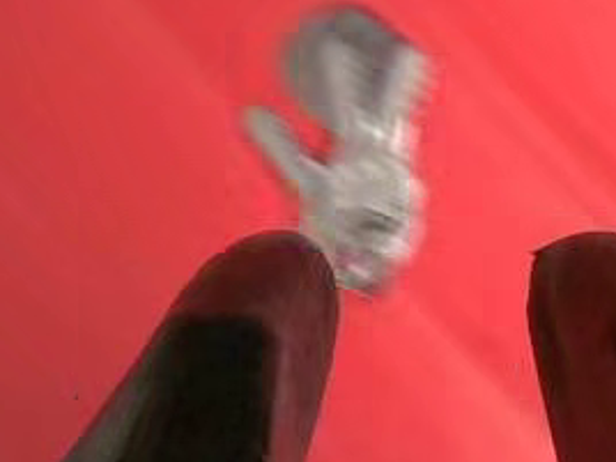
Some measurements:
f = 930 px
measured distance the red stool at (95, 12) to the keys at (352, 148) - 2.6in
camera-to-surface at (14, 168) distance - 8.0in
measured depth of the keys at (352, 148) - 7.9in
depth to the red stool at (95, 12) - 8.3in
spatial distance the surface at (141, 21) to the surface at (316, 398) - 5.6in
